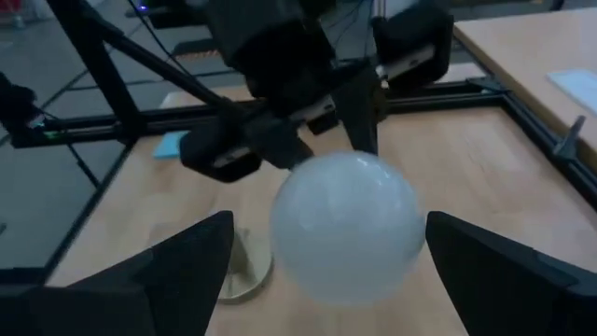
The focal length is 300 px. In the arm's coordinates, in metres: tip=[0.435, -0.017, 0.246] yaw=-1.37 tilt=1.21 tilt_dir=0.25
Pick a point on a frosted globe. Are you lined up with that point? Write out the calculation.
Frosted globe: pixel (345, 227)
Where the gripper would land if lowered vertically: (330, 221)
Offset right in the image ≈ 0.004 m
Offset up in the image ≈ -0.008 m
Image right, in the arm's axes = (cos(yaw), sin(yaw)) = (cos(-1.37), sin(-1.37)) = (0.199, -0.980)
Image up, in the arm's axes = (-sin(yaw), cos(yaw)) = (0.980, 0.199)
Move = offset right × image right + offset up × image up = 0.004 × (0.199, -0.980) + (-0.008) × (0.980, 0.199) = (-0.007, -0.006) m
New position = tip + move = (0.435, -0.017) + (-0.007, -0.006) = (0.428, -0.023) m
Length of the move = √((-0.007)² + (-0.006)²) = 0.009 m
Lined up (within 0.02 m)? 0.009 < 0.02, so yes
